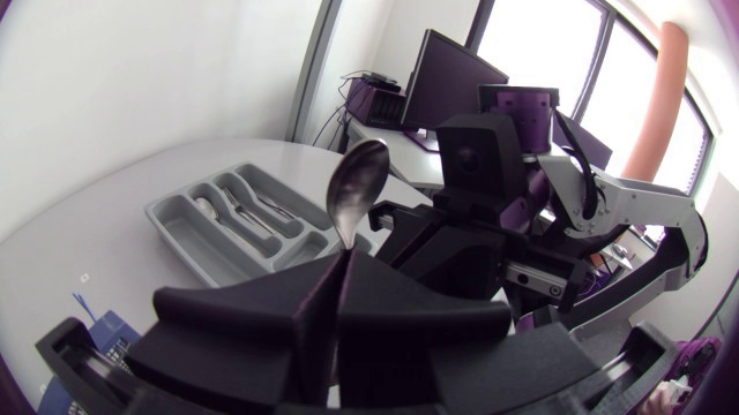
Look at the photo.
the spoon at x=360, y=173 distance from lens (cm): 12.1
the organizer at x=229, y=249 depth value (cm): 38.4
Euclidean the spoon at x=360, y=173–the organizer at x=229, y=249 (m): 0.355
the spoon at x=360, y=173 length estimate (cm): 4.5
